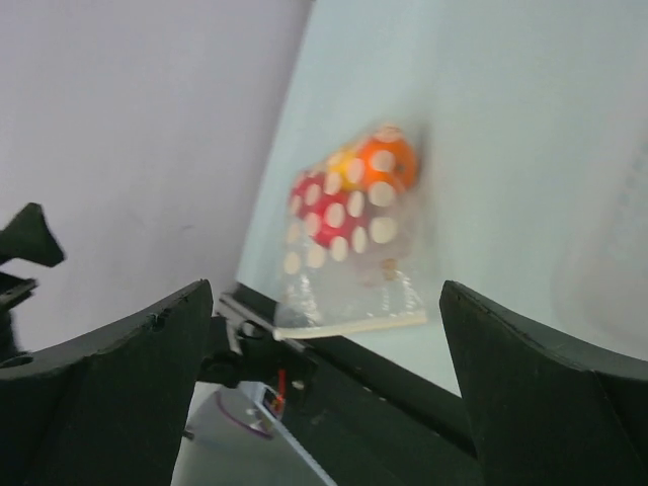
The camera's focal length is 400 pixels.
Behind the spot at pixel (x=524, y=368), at a greater camera distance, sits the fruit at (x=353, y=184), by 37.5 cm.
Relative to the camera, the spot at pixel (x=512, y=253) sits at a depth of 35.8 cm.
In this photo, of the spot at pixel (x=130, y=136) and the spot at pixel (x=369, y=51), the one closer to the camera is the spot at pixel (x=369, y=51).
The distance between the lens and the spot at pixel (x=399, y=223) is 44.0 cm.
When the spot at pixel (x=113, y=102) and the spot at pixel (x=448, y=130) are compared by camera distance, the farther is the spot at pixel (x=113, y=102).
